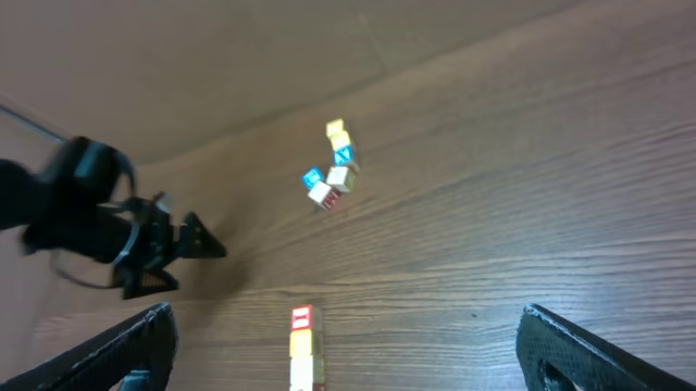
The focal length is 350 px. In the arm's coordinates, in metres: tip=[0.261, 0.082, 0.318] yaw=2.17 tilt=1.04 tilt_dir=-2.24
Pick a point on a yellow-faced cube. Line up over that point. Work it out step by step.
Yellow-faced cube: pixel (306, 338)
Where the gripper would land: (496, 382)
Gap right in the image ≈ -0.210 m
Gap up in the image ≈ 0.053 m
Image right, in the arm's axes = (cos(yaw), sin(yaw)) = (cos(2.17), sin(2.17)) = (-0.564, 0.826)
Image up, in the arm's axes = (-sin(yaw), cos(yaw)) = (-0.826, -0.564)
Move = gap right * image right + gap up * image up = -0.210 * (-0.564, 0.826) + 0.053 * (-0.826, -0.564) = (0.075, -0.203) m
Target = tip + move = (0.261, 0.082) + (0.075, -0.203) = (0.336, -0.121) m
Length of the move = sqrt(0.075^2 + (-0.203)^2) = 0.216 m
Lined up to begin with (within 0.02 m)? 0.216 >= 0.02, so no
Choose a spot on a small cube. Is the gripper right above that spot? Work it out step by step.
Small cube: pixel (342, 177)
Where the gripper would land: (496, 382)
Gap right in the image ≈ -0.163 m
Gap up in the image ≈ 0.279 m
Image right, in the arm's axes = (cos(yaw), sin(yaw)) = (cos(2.17), sin(2.17)) = (-0.564, 0.826)
Image up, in the arm's axes = (-sin(yaw), cos(yaw)) = (-0.826, -0.564)
Move = gap right * image right + gap up * image up = -0.163 * (-0.564, 0.826) + 0.279 * (-0.826, -0.564) = (-0.139, -0.292) m
Target = tip + move = (0.261, 0.082) + (-0.139, -0.292) = (0.122, -0.210) m
Length of the move = sqrt((-0.139)^2 + (-0.292)^2) = 0.323 m
Lined up (within 0.02 m)? 0.323 >= 0.02, so no
